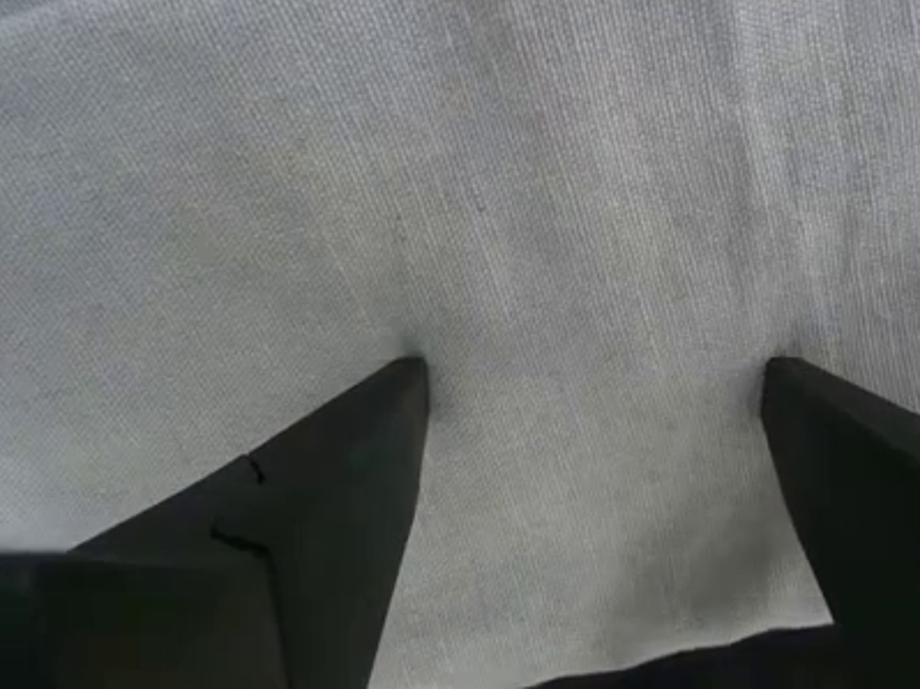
[request] Find the depth of the napkin located at x=616, y=162. Use centimetres.
[reply] 10.1 centimetres.
[request] In the wrist camera's image, what's the vertical gap between the napkin located at x=616, y=162 and the gripper's pointing direction (centimetres)?
[reply] Up 3.4 centimetres.
